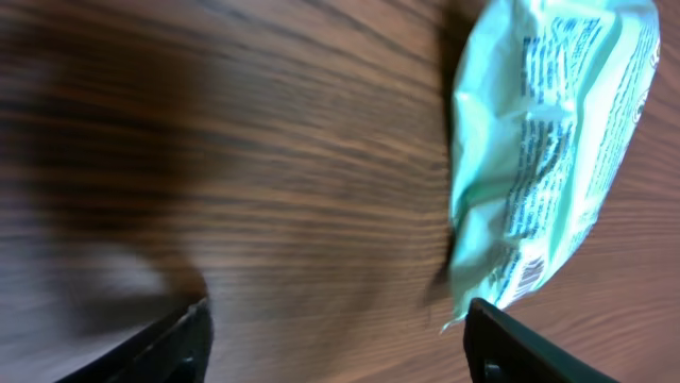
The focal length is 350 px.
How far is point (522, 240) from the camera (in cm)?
11.7
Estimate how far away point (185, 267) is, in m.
0.100
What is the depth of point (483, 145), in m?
0.117
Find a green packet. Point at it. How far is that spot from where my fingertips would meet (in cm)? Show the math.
Where the fingertips would meet: at (336, 316), depth ≈ 9.5 cm
Green packet: at (560, 59), depth ≈ 9.8 cm
Forward = object depth - fingertip depth = 9.8 - 9.5 = 0.3 cm
Right of the fingertips ≈ 6.4 cm
Down from the fingertips ≈ -7.2 cm
Total distance = sqrt(forward^2 + right^2 + down^2) = sqrt(0.3^2 + 6.4^2 + (-7.2)^2) = 9.6 cm
